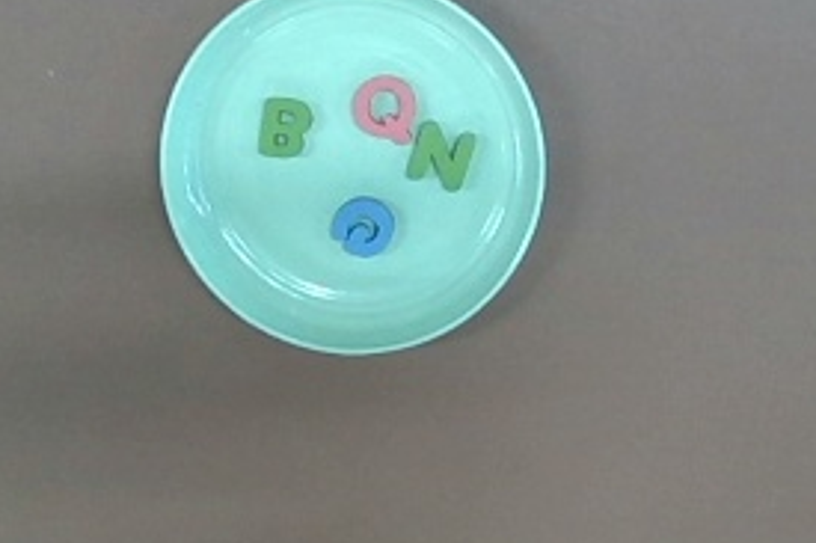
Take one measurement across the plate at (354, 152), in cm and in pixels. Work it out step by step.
Actual size ≈ 19.7 cm
Edges: (161, 164), (544, 164)
Size in the image = 544 − 161 = 383 px
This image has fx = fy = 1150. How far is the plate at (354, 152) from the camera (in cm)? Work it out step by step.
Distance = focal length × actual size ÷ size in the image = 1150 × 19.7 ÷ 383 = 59.2 cm
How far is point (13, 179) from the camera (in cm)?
62.1
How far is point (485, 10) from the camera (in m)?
0.599
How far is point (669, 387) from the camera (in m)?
0.633
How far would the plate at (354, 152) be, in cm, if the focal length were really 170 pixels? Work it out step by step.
Distance = focal length × actual size ÷ size in the image = 170 × 19.7 ÷ 383 = 8.7 cm
